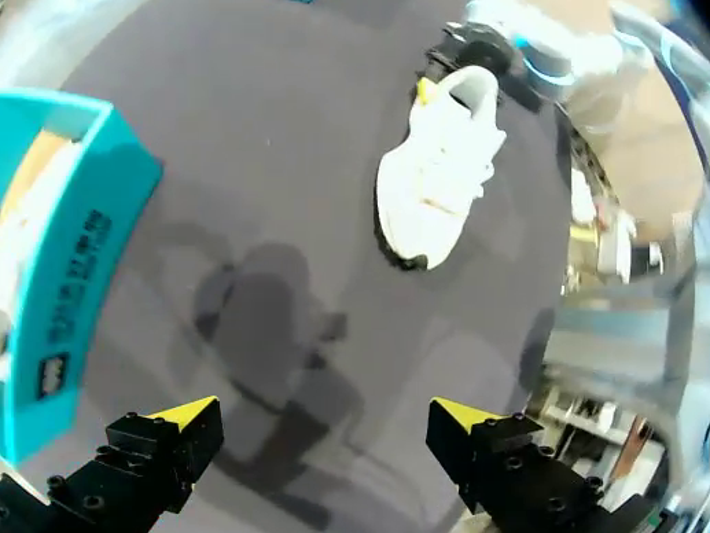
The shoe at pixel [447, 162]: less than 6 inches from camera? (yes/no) no
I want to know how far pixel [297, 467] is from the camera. 11.3 inches
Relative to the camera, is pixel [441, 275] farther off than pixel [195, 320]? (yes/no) yes
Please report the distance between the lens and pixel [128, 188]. 8.6 inches
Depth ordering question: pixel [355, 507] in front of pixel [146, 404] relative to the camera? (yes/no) no
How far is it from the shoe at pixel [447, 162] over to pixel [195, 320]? 12.3 inches
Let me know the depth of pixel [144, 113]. 10.6 inches
